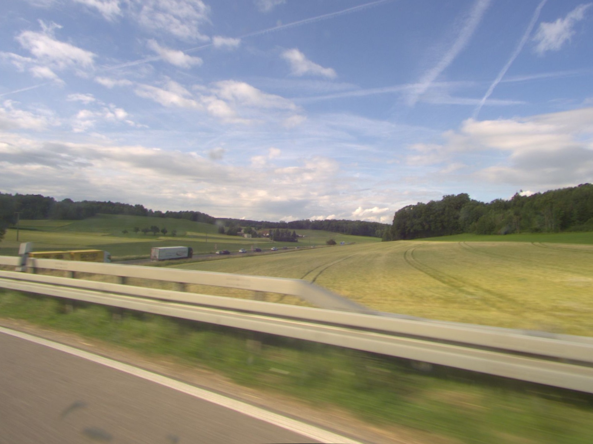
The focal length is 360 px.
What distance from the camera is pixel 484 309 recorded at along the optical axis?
21.6 metres

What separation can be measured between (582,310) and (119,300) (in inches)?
950

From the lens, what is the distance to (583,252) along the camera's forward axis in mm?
63506

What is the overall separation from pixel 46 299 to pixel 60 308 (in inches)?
20.0

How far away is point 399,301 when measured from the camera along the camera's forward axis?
85.7ft

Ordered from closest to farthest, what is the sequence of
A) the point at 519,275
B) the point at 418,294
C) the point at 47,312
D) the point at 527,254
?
the point at 47,312 → the point at 418,294 → the point at 519,275 → the point at 527,254

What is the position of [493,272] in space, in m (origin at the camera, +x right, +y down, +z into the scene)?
(22.83, 5.64, 41.50)

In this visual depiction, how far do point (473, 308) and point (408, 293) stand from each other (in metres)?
7.71

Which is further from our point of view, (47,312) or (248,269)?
(248,269)

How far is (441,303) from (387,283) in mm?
11909

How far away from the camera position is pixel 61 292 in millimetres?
5865

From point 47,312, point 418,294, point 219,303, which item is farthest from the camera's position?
point 418,294

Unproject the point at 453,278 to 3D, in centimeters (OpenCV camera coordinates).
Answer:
(1663, 572, 3805)

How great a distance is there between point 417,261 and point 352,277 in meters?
27.1

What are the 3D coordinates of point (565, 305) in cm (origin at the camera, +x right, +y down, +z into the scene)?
(1664, 495, 2203)

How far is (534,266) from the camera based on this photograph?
152 feet

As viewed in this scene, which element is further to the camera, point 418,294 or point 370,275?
point 370,275

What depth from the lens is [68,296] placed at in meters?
5.74

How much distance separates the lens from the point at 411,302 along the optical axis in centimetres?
2521

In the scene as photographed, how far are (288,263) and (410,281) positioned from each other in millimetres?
40780

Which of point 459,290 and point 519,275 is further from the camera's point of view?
point 519,275

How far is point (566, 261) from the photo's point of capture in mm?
50682

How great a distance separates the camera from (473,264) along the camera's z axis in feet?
177
